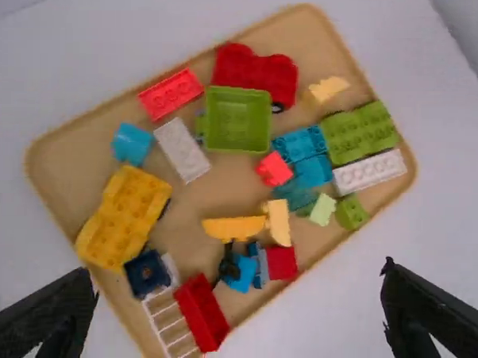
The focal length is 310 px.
[request] Would the gripper still be short of the white block at (358, 175) after advancing 20 centimetres in the direction it points?
[reply] Yes.
[request] Compute the lateral displacement of the white block at (358, 175) from the center of the fingertips.
[reply] To be in line with the white block at (358, 175), the fingertips should slide 14 centimetres to the right.
